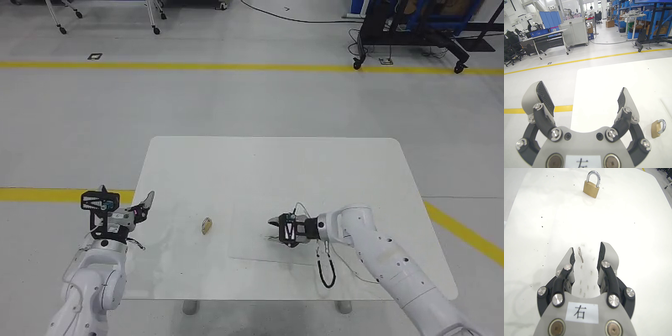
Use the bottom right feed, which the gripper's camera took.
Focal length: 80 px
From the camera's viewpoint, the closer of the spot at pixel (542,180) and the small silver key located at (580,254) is the small silver key located at (580,254).
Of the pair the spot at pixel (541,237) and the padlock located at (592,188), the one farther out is the padlock located at (592,188).
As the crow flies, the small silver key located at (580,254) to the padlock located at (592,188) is 19.0 cm.
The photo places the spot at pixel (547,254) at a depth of 15.7 cm.
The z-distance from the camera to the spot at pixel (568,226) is 18.5 cm.
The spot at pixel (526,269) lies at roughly 14.2 cm from the camera.
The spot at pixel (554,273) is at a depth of 15.1 cm.
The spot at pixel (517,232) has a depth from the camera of 15.5 cm.
